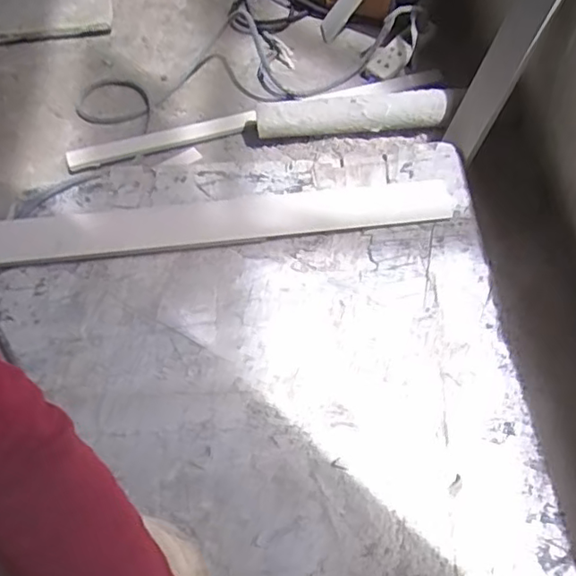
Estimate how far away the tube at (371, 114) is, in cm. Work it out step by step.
Edge pixels: (256, 123), (456, 106)
Real size ~ 28.9 cm
Size in the image = sqrt((456 - 256)**2 + (123 - 106)**2) = 201 px
Focal length ~ 590 px
Distance = focal length * real size / size in the image = 590 * 28.9 / 201 = 84.8 cm
